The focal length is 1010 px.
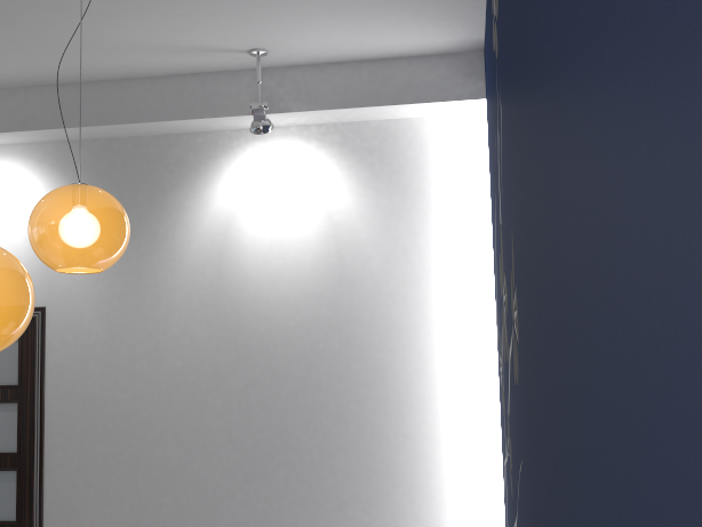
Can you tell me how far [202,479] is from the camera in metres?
6.44

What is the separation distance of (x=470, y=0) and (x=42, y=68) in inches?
106

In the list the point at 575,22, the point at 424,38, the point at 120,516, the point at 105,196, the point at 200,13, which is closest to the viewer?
the point at 575,22

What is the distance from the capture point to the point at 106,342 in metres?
6.63

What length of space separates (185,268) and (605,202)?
5.48 meters

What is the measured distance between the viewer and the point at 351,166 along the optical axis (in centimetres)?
661

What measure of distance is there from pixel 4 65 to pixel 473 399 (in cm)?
358

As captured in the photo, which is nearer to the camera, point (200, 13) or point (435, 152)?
point (200, 13)

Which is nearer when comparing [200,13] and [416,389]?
[200,13]

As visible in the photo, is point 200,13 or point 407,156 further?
point 407,156

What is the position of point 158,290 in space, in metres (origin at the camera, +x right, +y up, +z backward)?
(-1.28, -0.18, -6.64)

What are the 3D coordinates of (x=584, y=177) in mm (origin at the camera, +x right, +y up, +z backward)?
(351, 129, -1561)

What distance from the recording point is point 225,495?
21.0ft

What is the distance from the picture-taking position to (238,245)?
662cm

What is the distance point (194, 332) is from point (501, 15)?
3.38 meters

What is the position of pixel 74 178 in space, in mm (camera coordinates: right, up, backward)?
(-1883, 578, -6811)

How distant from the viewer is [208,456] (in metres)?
6.46

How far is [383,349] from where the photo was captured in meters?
6.42

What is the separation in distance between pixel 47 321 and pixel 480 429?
2933 millimetres

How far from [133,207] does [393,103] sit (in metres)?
1.88

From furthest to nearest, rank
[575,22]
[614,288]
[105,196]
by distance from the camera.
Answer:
[105,196] → [575,22] → [614,288]

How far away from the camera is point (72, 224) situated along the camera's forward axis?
338 centimetres

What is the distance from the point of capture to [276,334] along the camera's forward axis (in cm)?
651
